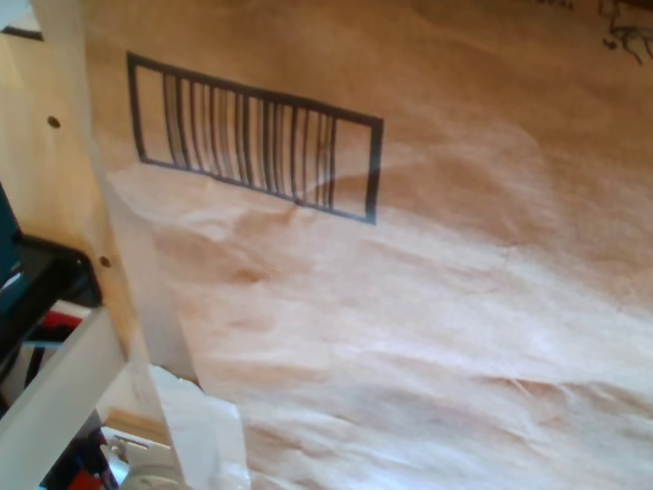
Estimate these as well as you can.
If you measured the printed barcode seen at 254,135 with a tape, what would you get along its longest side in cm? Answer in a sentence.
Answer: Measured end to end, the printed barcode seen at 254,135 is approximately 7.4 cm.
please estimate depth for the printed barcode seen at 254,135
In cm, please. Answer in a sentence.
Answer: Along the camera's viewing axis, the printed barcode seen at 254,135 is 21.8 cm out.
